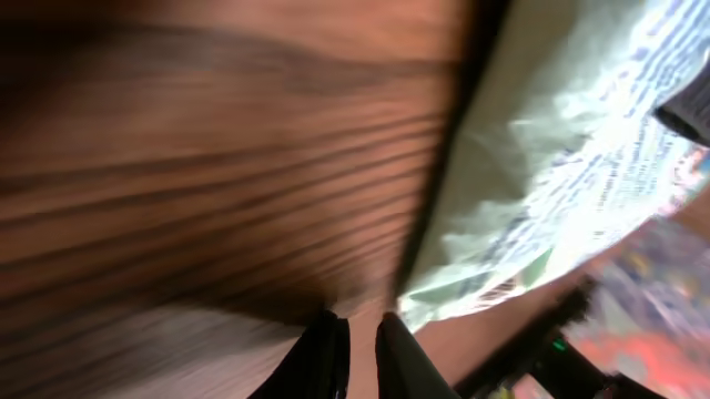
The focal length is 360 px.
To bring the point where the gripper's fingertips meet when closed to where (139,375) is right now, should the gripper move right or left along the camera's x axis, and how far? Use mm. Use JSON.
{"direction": "left", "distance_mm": 39}

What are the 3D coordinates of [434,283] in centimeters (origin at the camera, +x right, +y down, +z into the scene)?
(2.2, 2.3, 10.2)

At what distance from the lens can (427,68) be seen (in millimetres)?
60

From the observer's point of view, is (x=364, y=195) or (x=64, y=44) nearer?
(x=64, y=44)

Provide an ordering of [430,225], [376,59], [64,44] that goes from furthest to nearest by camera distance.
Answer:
[430,225] → [376,59] → [64,44]

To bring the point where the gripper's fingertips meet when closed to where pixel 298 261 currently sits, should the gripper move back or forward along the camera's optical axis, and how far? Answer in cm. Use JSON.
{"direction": "back", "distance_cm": 2.2}

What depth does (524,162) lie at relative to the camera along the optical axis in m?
0.071

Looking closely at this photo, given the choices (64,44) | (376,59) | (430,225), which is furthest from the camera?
(430,225)

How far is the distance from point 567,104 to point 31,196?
78mm

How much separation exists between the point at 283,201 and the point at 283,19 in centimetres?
2.8

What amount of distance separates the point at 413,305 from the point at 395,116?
69mm

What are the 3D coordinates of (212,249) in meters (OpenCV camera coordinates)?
(-0.023, 0.008, 0.058)

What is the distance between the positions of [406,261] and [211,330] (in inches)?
2.14

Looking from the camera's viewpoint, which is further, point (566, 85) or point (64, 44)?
point (566, 85)

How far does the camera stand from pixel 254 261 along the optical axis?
65 mm

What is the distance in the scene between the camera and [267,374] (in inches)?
3.78

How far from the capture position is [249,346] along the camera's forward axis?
0.082 m

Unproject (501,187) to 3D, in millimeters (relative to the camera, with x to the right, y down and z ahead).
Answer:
(31, -3, 76)

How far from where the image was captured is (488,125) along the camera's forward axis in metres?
0.069

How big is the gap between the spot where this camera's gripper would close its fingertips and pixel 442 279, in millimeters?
28

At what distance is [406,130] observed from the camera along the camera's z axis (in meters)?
0.067

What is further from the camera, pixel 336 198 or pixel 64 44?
pixel 336 198

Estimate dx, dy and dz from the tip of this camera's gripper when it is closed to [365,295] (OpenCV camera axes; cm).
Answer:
(0.3, -0.7, 0.6)

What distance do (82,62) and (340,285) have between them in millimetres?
68

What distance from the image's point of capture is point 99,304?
52 millimetres

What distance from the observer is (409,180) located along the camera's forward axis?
78 mm

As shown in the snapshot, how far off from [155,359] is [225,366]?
1.9 cm
